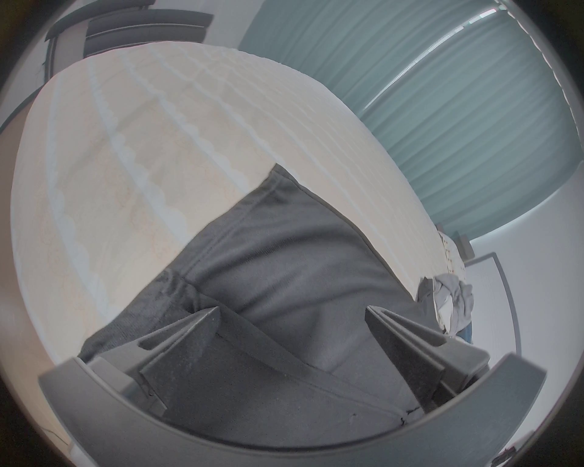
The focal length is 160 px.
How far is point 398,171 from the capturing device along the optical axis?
32.08 inches

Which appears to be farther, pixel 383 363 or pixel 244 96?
pixel 244 96

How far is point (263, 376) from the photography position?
9.2 centimetres

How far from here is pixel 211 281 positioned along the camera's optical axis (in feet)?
0.34

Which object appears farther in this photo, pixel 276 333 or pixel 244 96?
pixel 244 96

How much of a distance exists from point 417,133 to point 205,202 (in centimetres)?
162.3

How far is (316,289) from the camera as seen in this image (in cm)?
14.9

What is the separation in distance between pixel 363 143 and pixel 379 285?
0.55 m

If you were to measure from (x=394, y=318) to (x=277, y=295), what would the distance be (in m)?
0.09

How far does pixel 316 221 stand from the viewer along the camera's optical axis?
18.4cm

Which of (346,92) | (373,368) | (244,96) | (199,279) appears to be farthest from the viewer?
(346,92)

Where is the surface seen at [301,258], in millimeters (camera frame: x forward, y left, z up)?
(153, -10, -24)

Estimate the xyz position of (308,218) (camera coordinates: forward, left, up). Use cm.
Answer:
(17.9, -1.9, 1.8)

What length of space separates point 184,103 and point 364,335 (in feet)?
1.24

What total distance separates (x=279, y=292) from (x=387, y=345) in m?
0.09

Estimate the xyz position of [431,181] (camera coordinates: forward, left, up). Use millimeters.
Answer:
(1106, -1281, 482)

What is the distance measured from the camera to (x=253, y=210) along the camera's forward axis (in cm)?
14.4

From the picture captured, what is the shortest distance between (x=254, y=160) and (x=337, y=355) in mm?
234

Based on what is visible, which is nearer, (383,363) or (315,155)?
(383,363)

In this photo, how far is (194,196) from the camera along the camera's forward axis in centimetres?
12.1

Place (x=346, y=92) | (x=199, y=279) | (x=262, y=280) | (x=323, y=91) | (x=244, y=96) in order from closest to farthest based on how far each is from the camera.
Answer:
(x=199, y=279) → (x=262, y=280) → (x=244, y=96) → (x=323, y=91) → (x=346, y=92)

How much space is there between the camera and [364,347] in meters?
0.15

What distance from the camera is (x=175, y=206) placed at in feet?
0.36
